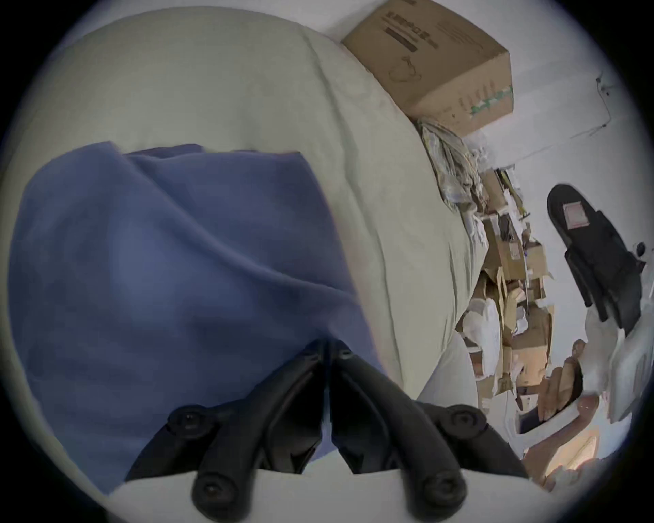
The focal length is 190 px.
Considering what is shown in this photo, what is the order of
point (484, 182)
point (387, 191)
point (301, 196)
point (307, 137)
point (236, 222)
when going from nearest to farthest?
point (236, 222), point (301, 196), point (307, 137), point (387, 191), point (484, 182)

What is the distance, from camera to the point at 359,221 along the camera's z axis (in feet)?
0.61

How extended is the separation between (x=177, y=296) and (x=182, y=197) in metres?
0.06

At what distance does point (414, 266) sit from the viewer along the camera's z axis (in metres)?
0.23

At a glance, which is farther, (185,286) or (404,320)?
(404,320)

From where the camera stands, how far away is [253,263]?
11.5cm

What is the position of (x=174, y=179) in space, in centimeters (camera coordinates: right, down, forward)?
(-9.8, -5.3, 9.2)

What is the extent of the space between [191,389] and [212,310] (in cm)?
4.9

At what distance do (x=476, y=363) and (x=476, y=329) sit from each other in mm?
131

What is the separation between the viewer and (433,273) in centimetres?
26.3

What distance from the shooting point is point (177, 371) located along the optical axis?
7.4cm

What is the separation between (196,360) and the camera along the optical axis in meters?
0.08

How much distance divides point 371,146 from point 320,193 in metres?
0.15

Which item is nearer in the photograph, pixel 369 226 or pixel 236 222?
pixel 236 222

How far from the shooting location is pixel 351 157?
0.677 ft

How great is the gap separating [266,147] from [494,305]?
934 mm

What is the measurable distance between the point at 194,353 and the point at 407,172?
38.1 cm

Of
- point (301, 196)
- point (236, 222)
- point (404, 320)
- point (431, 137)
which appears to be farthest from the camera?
point (431, 137)

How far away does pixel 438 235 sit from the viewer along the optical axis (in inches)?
12.51

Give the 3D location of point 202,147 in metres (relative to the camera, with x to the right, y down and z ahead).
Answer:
(-0.092, -0.085, 0.107)

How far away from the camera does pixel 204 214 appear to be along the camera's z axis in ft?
0.34

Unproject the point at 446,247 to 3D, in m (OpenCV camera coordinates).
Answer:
(0.230, -0.029, 0.330)

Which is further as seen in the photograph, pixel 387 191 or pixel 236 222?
pixel 387 191
